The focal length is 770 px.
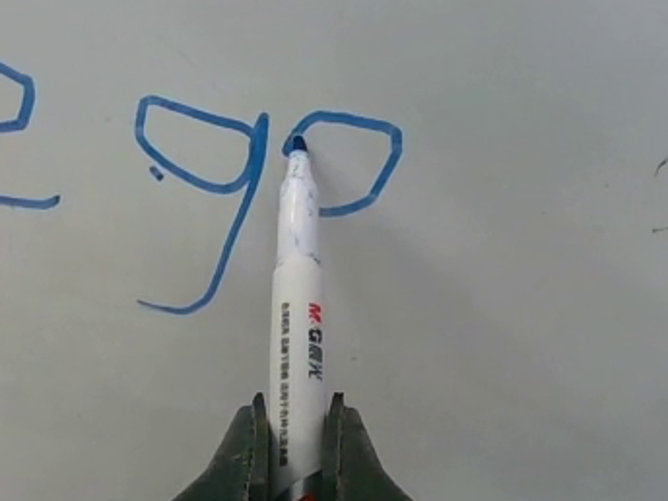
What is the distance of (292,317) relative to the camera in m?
0.133

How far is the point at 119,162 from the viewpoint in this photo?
0.596ft

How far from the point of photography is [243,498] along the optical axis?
9.2 centimetres

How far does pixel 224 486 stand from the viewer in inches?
3.79

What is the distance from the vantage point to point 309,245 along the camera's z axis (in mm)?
143

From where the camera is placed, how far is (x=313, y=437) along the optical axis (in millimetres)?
118
